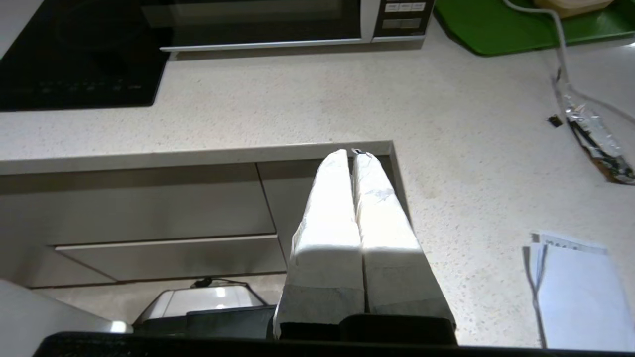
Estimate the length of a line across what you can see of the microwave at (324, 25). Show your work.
Actual span: about 47.5 cm
Edge pixels: (150, 25), (426, 25)
Span in the image = 426 - 150 = 276 px
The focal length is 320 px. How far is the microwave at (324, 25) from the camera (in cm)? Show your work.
Distance = focal length * actual span / span in the image = 320 * 47.5 / 276 = 55.1 cm
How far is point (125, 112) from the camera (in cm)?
54.4
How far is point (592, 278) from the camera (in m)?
0.38
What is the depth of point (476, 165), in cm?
46.9
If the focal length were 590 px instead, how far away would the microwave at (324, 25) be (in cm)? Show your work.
Distance = focal length * actual span / span in the image = 590 * 47.5 / 276 = 101.5 cm
